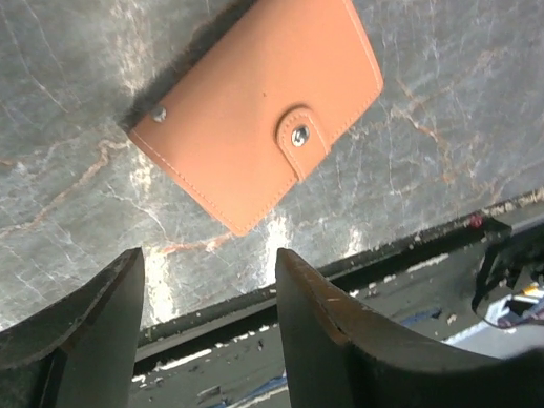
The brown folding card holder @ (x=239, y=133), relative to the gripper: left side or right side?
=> My answer: right.
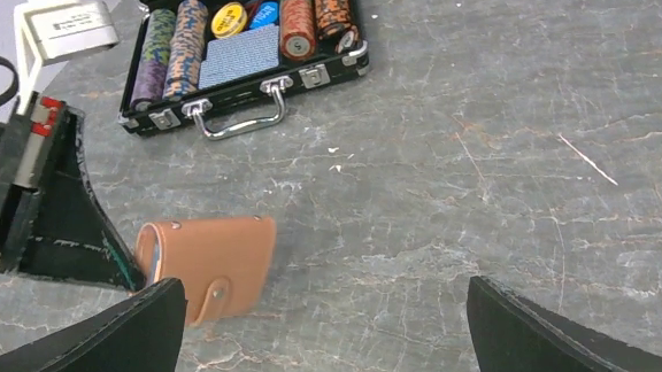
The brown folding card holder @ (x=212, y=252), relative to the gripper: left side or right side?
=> My answer: left.
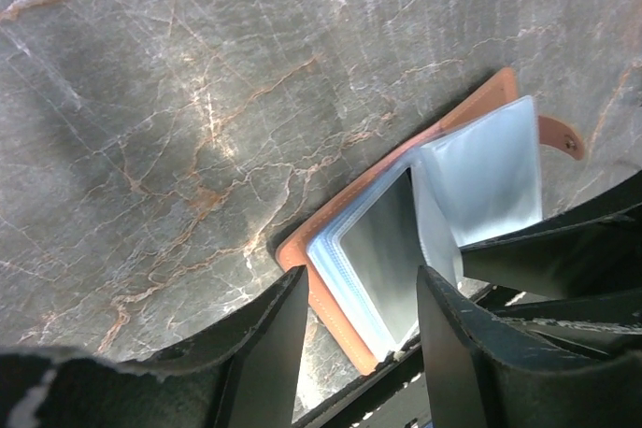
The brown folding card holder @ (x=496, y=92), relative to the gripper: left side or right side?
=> My answer: right.
